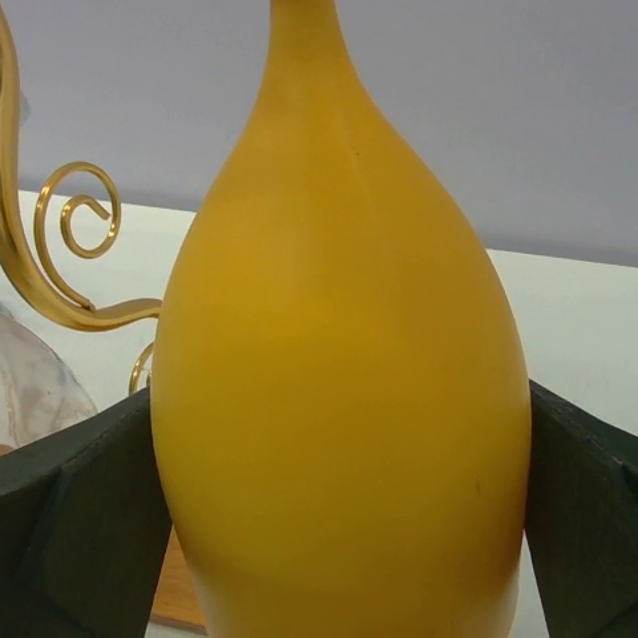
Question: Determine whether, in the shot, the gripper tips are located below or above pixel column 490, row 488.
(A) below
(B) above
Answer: (B) above

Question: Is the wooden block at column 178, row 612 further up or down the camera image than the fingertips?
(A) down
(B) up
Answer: (A) down

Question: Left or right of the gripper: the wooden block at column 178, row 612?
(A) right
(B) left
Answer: (B) left

